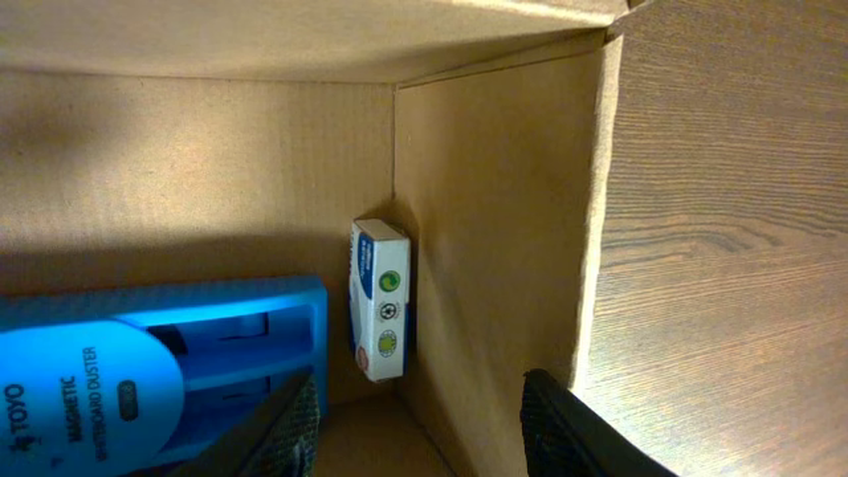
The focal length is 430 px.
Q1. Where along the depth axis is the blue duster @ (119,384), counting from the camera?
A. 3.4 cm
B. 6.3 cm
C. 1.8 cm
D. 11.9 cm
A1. D. 11.9 cm

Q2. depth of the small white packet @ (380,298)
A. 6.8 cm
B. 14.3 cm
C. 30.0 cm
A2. B. 14.3 cm

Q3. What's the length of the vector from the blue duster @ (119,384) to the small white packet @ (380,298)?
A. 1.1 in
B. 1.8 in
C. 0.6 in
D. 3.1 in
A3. D. 3.1 in

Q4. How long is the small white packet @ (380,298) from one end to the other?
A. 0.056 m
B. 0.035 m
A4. A. 0.056 m

